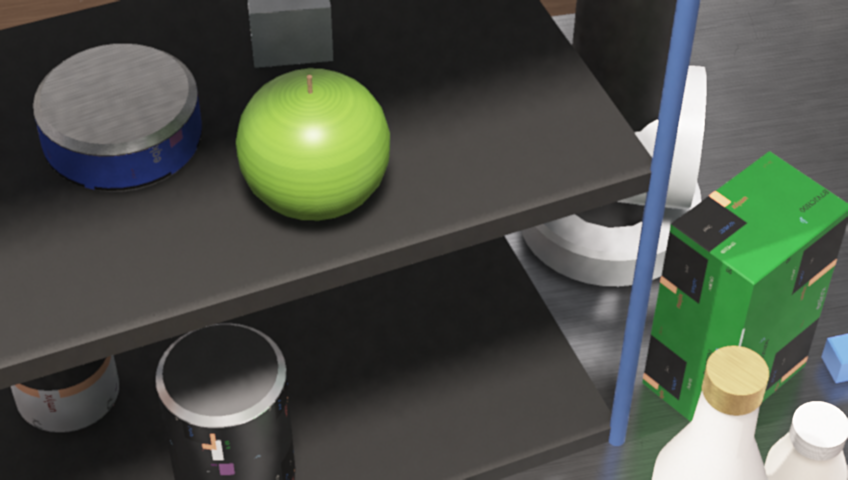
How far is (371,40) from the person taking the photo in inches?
36.11

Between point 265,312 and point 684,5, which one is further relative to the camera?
point 265,312

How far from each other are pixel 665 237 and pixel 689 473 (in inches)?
12.14

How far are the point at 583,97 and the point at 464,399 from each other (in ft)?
0.797

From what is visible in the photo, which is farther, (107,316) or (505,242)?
(505,242)

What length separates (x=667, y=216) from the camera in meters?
1.116

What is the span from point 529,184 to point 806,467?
222mm

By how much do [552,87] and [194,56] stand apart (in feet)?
0.667

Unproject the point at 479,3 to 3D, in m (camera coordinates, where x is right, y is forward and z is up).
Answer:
(0.033, 0.940, 0.139)

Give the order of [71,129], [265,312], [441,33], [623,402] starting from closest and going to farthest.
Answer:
[71,129] → [441,33] → [623,402] → [265,312]

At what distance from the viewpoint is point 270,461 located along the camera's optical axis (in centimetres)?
93.4

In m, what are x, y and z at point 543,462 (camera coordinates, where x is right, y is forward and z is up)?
(0.076, 1.017, -0.141)

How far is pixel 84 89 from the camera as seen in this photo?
2.744 ft

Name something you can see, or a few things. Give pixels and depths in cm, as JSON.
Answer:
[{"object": "block", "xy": [290, 31], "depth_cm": 88.4}, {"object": "can", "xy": [226, 406], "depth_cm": 89.4}]

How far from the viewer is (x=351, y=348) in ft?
3.483

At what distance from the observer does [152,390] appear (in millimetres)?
1037

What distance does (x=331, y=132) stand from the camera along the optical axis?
2.535 ft

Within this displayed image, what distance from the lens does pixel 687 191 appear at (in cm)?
105.7
